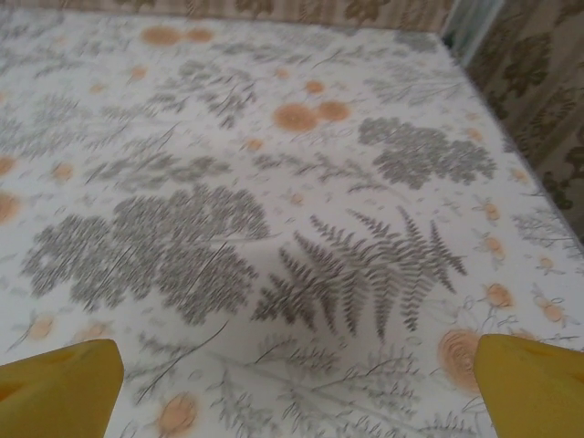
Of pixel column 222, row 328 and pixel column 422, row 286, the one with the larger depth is pixel column 422, row 286.
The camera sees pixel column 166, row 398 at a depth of 18.8cm.
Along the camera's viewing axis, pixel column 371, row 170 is 30.5cm out.
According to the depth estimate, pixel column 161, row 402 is 18.7cm from the camera.
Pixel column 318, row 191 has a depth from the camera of 28.4cm.
